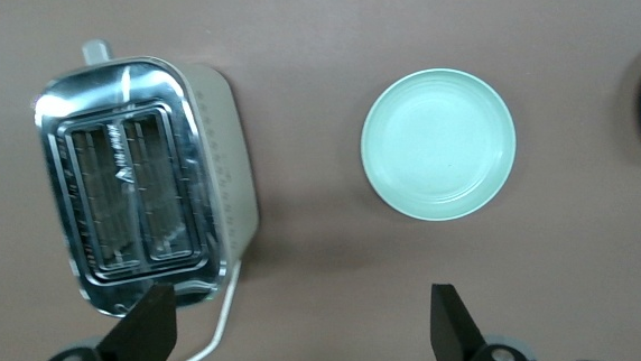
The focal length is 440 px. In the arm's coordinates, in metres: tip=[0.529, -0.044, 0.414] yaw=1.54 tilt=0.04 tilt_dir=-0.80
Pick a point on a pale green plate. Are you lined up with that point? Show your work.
Pale green plate: at (438, 130)
Spot straight below the gripper: (334, 137)
Error right in the picture ≈ 0.139 m
Error up in the picture ≈ 0.008 m
Picture right, in the arm's axes = (cos(yaw), sin(yaw)) = (cos(1.54), sin(1.54)) = (0.031, 1.000)
Picture up, in the arm's axes = (-sin(yaw), cos(yaw)) = (-1.000, 0.031)
Move = error right × picture right + error up × picture up = 0.139 × (0.031, 1.000) + 0.008 × (-1.000, 0.031) = (-0.004, 0.139) m
New position = tip + move = (0.529, -0.044) + (-0.004, 0.139) = (0.525, 0.095) m
Distance to move = √((-0.004)² + 0.139²) = 0.139 m
Lined up (within 0.02 m)? 0.139 ≥ 0.02, so no
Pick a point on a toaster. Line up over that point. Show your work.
Toaster: at (142, 136)
Spot straight below the gripper: (334, 137)
Error right in the picture ≈ -0.181 m
Error up in the picture ≈ 0.026 m
Picture right, in the arm's axes = (cos(yaw), sin(yaw)) = (cos(1.54), sin(1.54)) = (0.031, 1.000)
Picture up, in the arm's axes = (-sin(yaw), cos(yaw)) = (-1.000, 0.031)
Move = error right × picture right + error up × picture up = -0.181 × (0.031, 1.000) + 0.026 × (-1.000, 0.031) = (-0.032, -0.180) m
New position = tip + move = (0.529, -0.044) + (-0.032, -0.180) = (0.497, -0.224) m
Distance to move = √((-0.032)² + (-0.180)²) = 0.183 m
Lined up to begin with (within 0.02 m)? 0.183 ≥ 0.02, so no
